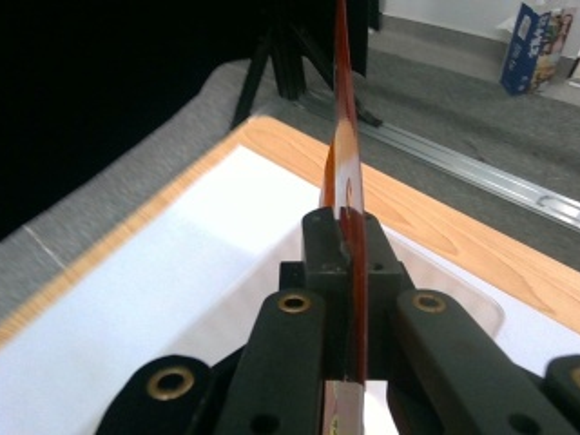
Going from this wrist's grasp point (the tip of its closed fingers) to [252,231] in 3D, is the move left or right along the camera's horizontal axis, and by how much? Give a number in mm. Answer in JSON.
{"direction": "left", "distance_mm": 47}

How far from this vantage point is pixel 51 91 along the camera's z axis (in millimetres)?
1013

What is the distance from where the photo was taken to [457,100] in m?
1.37

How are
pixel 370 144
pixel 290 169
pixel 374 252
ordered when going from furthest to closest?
pixel 370 144 > pixel 290 169 > pixel 374 252

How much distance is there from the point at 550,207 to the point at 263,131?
0.96 meters

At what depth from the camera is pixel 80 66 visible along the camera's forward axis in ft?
3.38

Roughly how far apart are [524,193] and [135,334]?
113.2 cm

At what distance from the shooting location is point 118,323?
1.102 feet

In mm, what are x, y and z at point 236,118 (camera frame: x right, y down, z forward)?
(-193, -359, 1436)

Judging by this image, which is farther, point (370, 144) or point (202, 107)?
point (202, 107)

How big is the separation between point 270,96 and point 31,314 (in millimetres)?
1317

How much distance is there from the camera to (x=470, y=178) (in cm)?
116.4

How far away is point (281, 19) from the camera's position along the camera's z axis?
1.26 metres

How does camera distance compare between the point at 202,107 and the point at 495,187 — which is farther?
the point at 202,107

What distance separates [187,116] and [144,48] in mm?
369

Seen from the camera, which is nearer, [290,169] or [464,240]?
[464,240]

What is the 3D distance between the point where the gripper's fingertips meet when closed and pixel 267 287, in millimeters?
151

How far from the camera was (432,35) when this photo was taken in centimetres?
157.0

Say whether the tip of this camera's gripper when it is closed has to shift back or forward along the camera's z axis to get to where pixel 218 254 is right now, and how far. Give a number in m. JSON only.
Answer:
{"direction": "forward", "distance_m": 0.250}

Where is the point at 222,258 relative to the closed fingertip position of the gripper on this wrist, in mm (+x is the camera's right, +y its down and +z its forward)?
(-74, 31, 248)

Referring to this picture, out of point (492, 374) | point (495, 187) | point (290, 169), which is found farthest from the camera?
point (495, 187)

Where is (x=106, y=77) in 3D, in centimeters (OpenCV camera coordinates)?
(-50.7, -38.8, 109.8)

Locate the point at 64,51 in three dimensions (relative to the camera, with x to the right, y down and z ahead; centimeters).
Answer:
(-55.6, -41.0, 98.2)

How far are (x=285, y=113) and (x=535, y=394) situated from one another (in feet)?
4.87

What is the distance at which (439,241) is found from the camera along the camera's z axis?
35.1 centimetres

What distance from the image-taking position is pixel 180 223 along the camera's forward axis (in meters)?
0.39

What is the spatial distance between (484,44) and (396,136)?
1.797 feet
